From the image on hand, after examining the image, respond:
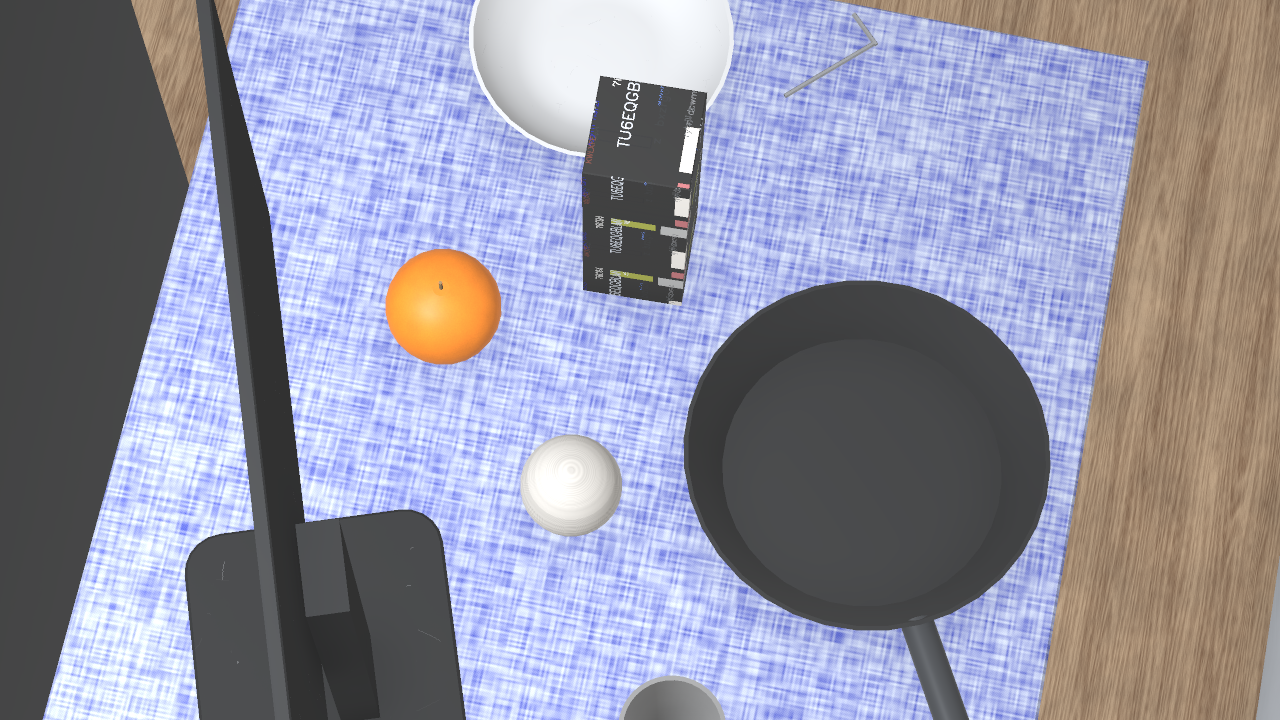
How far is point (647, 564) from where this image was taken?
2.100 meters

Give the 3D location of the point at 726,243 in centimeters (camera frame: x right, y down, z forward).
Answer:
(5.9, -7.9, 217.6)

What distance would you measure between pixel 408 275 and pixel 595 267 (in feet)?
0.409

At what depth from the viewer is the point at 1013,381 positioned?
210.7 cm

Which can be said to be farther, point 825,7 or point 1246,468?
point 1246,468

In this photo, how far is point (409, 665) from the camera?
6.777ft

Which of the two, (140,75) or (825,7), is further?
(140,75)

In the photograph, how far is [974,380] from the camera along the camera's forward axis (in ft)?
6.997

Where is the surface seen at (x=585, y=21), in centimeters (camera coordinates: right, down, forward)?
(-3.8, -23.6, 222.4)

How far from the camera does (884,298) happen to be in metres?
2.126

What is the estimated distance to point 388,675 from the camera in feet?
6.769

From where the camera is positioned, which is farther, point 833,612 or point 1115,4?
point 1115,4

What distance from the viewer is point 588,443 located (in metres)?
2.068

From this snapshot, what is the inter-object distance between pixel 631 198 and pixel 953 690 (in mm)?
373

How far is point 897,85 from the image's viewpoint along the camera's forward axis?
2216 millimetres

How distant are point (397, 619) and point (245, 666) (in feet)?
0.336

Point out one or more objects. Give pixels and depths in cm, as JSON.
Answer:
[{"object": "ball", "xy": [571, 485], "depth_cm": 204.9}, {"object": "pan", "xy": [869, 462], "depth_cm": 212.1}]

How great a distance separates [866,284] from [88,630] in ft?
1.837
